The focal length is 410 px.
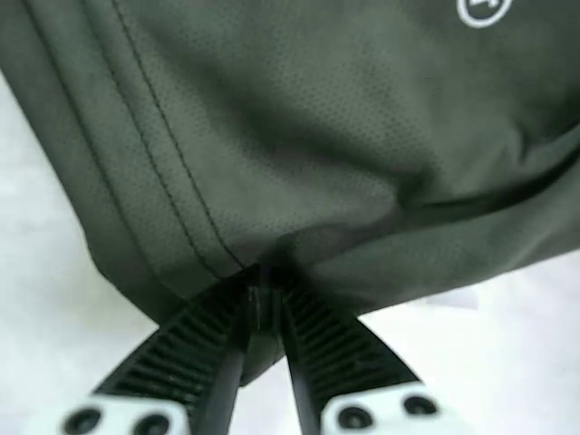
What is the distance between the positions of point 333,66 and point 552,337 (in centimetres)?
10.3

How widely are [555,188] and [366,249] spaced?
4.9 centimetres

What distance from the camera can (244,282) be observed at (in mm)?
113

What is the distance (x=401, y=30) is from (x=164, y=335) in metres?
0.088

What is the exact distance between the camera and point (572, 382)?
0.130 meters

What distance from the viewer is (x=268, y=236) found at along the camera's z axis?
111 mm

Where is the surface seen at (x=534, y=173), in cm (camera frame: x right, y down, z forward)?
(6.1, -1.1, 10.3)

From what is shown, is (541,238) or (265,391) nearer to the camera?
(541,238)

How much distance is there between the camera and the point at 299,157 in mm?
106

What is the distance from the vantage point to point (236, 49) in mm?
97

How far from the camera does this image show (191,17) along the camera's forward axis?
3.77 inches

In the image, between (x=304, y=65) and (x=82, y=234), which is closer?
(x=304, y=65)

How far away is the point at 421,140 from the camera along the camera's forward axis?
0.099 m

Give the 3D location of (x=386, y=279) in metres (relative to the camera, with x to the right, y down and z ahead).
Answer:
(0.026, 0.016, 0.110)

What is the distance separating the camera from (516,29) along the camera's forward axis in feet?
0.303

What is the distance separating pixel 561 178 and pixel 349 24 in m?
0.064

